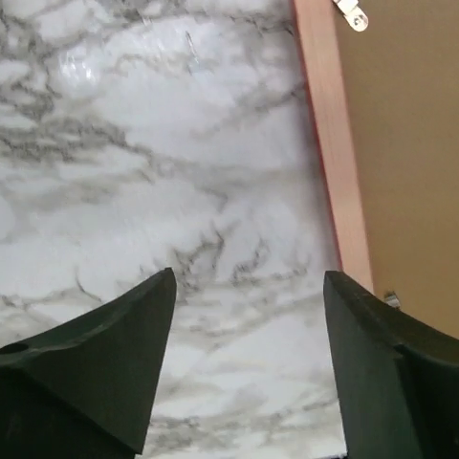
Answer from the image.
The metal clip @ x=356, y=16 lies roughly 5.0in from the fingertips.
